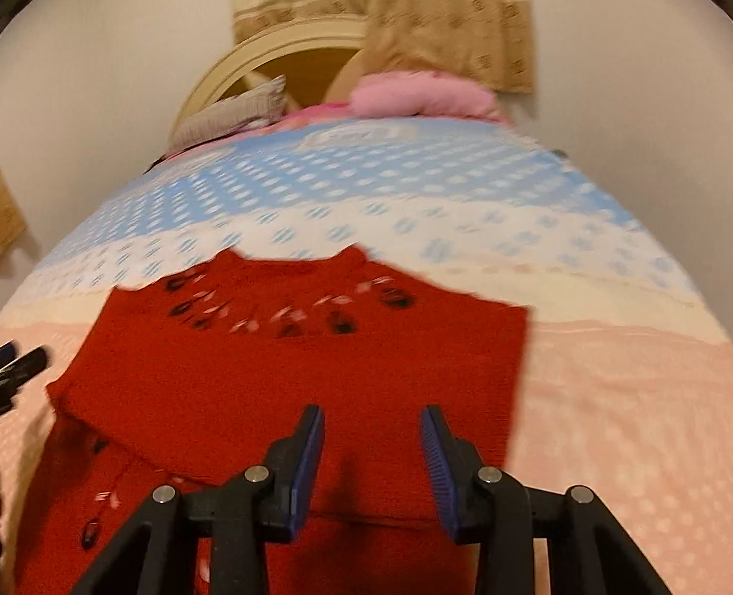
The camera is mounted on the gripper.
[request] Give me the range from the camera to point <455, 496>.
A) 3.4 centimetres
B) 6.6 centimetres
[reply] B
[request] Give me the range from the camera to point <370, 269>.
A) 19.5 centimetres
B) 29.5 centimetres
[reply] B
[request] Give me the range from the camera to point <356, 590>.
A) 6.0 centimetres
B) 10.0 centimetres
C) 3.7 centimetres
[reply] B
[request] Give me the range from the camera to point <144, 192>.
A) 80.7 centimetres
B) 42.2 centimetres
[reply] A
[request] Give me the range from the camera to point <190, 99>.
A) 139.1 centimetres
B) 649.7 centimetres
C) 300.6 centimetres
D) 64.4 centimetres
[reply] A
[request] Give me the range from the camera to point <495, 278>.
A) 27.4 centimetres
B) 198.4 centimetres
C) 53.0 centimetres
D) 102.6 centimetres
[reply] A
